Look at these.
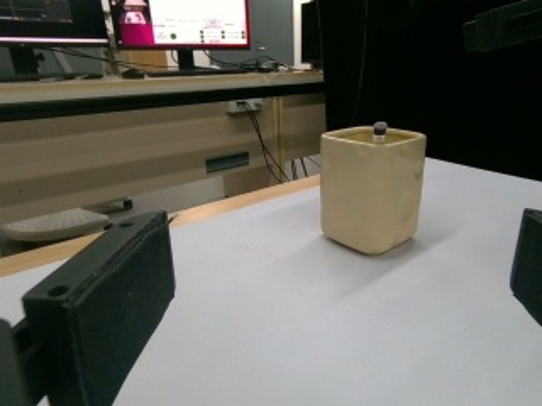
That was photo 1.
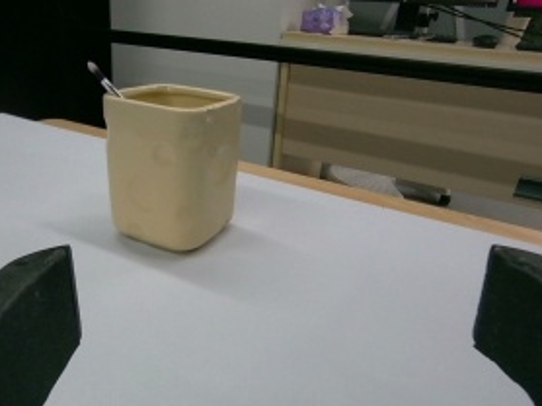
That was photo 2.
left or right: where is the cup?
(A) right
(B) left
(B)
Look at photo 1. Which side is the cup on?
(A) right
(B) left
(A)
